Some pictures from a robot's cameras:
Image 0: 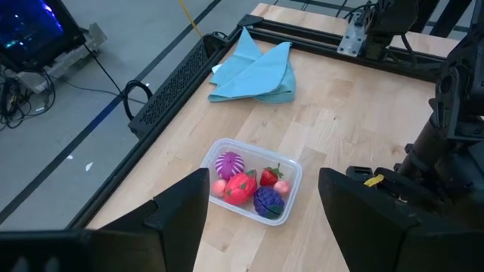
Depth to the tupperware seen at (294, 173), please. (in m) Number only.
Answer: 0.448
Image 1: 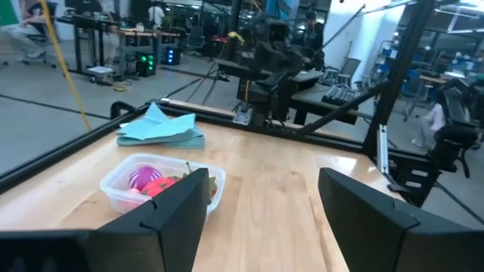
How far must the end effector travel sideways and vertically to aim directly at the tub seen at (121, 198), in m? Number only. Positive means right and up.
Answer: -0.183, -0.141
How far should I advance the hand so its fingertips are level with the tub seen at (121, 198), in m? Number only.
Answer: 0.195
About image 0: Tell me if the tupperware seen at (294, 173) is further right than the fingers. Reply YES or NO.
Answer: YES
